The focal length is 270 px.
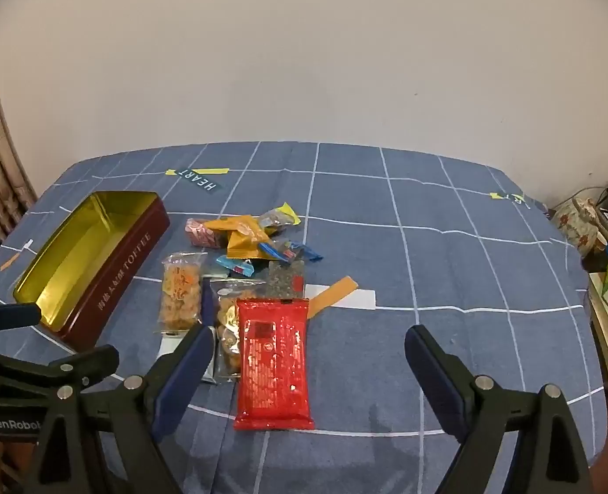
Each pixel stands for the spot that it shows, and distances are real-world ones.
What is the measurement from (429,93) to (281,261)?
0.427 metres

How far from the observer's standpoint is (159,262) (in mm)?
307

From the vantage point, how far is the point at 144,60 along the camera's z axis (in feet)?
1.350

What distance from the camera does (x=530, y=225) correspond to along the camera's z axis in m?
0.341

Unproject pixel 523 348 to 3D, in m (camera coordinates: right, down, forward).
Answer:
(0.238, 0.109, 0.205)

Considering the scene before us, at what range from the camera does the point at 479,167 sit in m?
0.470

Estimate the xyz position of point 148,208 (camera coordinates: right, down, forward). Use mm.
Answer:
(-202, -50, 308)

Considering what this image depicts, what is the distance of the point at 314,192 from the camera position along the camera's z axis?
39.9cm

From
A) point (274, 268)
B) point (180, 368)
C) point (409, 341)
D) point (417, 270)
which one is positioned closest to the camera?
point (180, 368)

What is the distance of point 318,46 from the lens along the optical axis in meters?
0.389

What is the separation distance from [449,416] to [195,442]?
0.652ft

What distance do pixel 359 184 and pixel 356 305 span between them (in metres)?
0.223

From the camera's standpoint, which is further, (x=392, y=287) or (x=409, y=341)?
(x=392, y=287)

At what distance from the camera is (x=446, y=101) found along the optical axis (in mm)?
414

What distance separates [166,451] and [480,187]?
586 mm

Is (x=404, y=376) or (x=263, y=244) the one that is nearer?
(x=404, y=376)

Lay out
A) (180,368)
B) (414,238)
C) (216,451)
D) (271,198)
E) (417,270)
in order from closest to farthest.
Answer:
1. (180,368)
2. (216,451)
3. (417,270)
4. (414,238)
5. (271,198)

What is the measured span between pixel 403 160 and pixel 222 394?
1.565 feet

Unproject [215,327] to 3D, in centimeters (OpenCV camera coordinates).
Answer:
(-8.1, 7.3, 23.2)

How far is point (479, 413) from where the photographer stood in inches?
2.04

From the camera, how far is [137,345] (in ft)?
0.741

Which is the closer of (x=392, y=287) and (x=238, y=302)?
(x=238, y=302)

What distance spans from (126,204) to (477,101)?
2.172ft
